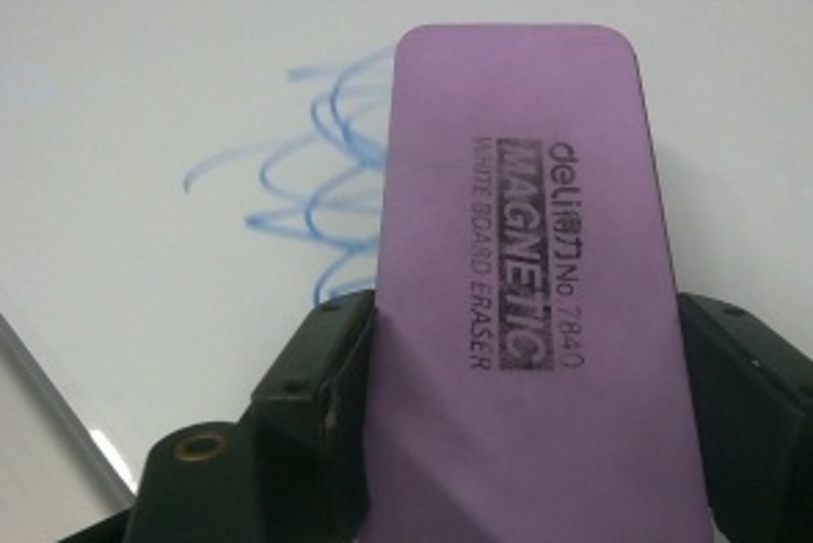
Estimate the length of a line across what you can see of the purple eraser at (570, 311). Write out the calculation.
Physical size ≈ 4.2 cm
Endpoints: (378, 311), (676, 311)
Size in pixels = 676 − 378 = 298 px
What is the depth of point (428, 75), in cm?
10.0
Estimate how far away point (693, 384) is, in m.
0.082
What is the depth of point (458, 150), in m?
0.094
